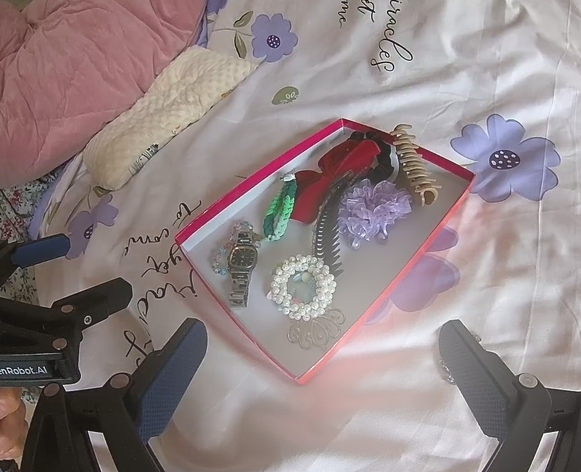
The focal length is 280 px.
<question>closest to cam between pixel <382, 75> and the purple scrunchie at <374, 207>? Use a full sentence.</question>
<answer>Measured from the camera, the closer of pixel <382, 75> and the purple scrunchie at <374, 207> is the purple scrunchie at <374, 207>.</answer>
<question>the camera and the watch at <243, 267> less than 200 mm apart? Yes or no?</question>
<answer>No.</answer>
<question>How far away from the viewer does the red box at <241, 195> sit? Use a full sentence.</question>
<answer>The red box at <241, 195> has a depth from the camera of 343 mm.</answer>
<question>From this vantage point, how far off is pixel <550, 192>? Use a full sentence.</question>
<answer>Pixel <550, 192> sits 234 mm from the camera.</answer>
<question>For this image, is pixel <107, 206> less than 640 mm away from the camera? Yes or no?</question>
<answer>Yes.</answer>
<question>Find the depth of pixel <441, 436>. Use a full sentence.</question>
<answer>Pixel <441, 436> is at a depth of 138 mm.</answer>
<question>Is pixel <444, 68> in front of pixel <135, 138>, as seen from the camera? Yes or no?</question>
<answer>Yes.</answer>
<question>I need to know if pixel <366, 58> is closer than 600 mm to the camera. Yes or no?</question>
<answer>Yes.</answer>
